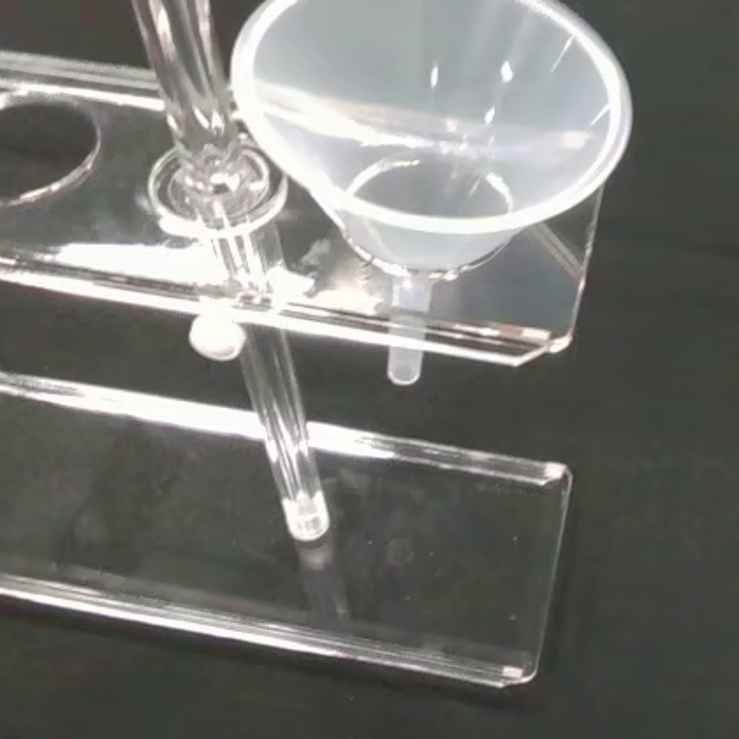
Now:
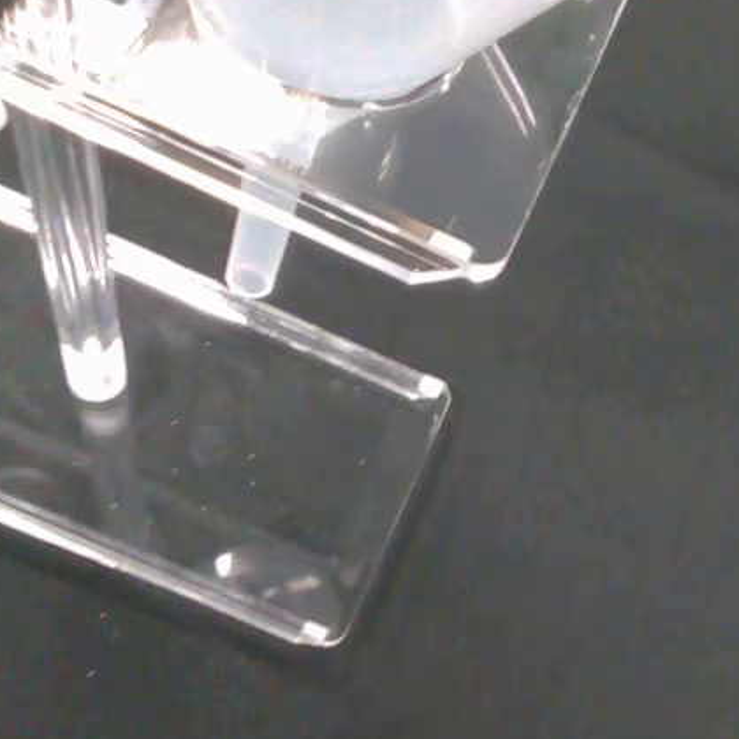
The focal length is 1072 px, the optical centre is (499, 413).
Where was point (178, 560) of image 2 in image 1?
[396, 642]
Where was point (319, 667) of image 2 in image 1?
[521, 704]
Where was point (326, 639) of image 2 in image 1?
[522, 677]
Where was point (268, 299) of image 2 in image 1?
[415, 436]
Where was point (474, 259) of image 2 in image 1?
[551, 337]
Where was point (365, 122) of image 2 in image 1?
[462, 277]
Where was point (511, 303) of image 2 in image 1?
[600, 393]
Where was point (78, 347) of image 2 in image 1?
[294, 499]
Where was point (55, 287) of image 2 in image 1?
[275, 460]
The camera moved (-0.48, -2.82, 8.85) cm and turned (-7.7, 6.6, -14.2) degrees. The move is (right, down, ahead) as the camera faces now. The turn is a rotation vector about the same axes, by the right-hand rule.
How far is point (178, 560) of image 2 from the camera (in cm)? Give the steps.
Match in image 1: (396, 642)
Lens distortion: small
Without the rotation = (396, 642) rotated by (7.7, -6.6, 14.2) degrees = (238, 452)
Shift in y = 452 − 560 = -108 px
Pixels from centre = 452 − 413 = 39 px
Depth = (focal length × move down − pixels from centre × move ahead) / shift = (1072 × (-2.82) − 39 × 8.85) / (-108) = (-3023.04 − 345.15) / (-108) = -3368.19 / (-108) = 31.2 cm
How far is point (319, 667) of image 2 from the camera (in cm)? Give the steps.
Match in image 1: (521, 704)
Lens distortion: small
Without the rotation = (521, 704) rotated by (7.7, -6.6, 14.2) degrees = (346, 538)
Shift in y = 538 − 667 = -129 px
Pixels from centre = 538 − 413 = 125 px
Depth = (focal length × move down − pixels from centre × move ahead) / shift = (1072 × (-2.82) − 125 × 8.85) / (-129) = (-3023.04 − 1106.25) / (-129) = -4129.29 / (-129) = 32.0 cm
